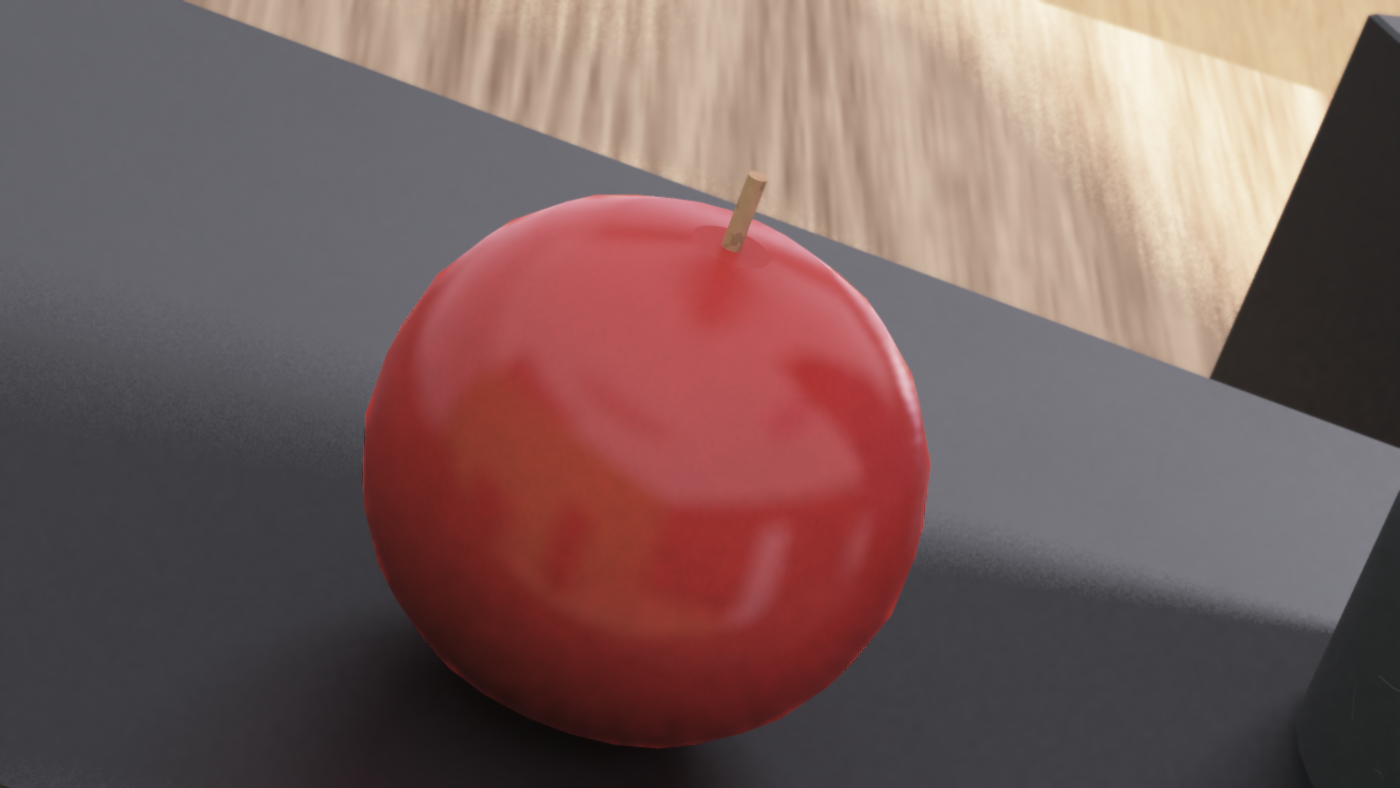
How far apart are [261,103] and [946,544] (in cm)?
13.3

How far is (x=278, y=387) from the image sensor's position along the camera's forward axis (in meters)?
0.69

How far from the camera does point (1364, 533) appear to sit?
772 millimetres

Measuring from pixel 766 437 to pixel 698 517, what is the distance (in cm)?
1.3

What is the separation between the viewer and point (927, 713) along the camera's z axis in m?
0.68

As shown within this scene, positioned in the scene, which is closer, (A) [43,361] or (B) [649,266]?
(B) [649,266]

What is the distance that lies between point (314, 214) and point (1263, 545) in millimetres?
151

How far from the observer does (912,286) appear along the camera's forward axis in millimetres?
795

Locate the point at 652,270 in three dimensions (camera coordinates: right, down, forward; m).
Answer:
(-0.006, -0.015, 0.613)

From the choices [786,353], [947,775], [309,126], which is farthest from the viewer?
[309,126]

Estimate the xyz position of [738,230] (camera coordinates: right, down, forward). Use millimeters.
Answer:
(5, -20, 620)

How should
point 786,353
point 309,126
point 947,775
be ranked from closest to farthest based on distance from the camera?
point 786,353
point 947,775
point 309,126

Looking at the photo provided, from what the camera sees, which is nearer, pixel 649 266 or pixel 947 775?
pixel 649 266

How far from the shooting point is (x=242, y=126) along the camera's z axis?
2.505ft

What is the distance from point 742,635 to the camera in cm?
61.0

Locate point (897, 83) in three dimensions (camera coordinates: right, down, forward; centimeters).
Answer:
(6.7, -10.5, 169.7)

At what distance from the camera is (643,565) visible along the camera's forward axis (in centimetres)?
60.3

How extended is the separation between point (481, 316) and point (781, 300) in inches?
1.45

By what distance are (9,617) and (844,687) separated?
0.12m

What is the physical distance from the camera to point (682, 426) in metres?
0.60

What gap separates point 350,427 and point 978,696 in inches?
3.69

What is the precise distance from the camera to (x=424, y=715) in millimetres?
632

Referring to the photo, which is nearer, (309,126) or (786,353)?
(786,353)
